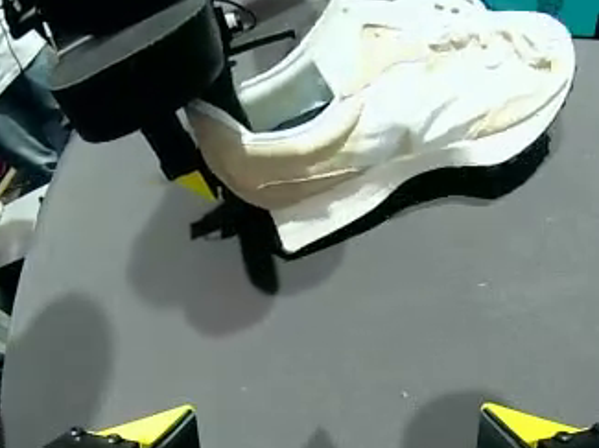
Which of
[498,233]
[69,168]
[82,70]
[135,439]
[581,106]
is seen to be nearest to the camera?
[135,439]

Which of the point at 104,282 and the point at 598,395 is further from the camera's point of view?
the point at 104,282

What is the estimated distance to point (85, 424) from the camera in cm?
23.0

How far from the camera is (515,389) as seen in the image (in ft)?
0.614

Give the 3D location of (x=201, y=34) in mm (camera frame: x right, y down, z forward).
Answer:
(-36, -68, 125)

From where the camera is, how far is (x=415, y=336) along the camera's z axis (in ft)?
0.731

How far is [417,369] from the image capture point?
210 millimetres

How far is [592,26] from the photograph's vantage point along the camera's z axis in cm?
37.5

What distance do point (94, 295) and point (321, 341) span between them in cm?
20.1

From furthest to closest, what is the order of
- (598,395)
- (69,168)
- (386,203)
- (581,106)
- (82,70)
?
(69,168) → (581,106) → (386,203) → (598,395) → (82,70)

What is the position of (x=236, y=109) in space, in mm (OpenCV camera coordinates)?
(-40, -72, 235)

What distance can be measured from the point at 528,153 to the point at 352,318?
0.678ft

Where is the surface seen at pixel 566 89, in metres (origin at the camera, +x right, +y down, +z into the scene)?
(0.198, -0.110, 0.235)

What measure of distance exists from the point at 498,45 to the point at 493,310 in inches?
7.96

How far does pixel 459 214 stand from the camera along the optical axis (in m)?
0.267

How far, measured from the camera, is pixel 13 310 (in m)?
0.316

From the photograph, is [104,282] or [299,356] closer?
[299,356]

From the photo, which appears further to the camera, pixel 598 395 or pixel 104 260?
pixel 104 260

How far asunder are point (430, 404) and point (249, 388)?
0.110 metres

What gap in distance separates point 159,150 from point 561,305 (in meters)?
0.277

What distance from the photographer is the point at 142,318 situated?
0.900ft

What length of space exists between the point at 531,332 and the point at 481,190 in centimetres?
11.7

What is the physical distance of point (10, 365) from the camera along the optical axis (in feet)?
0.911
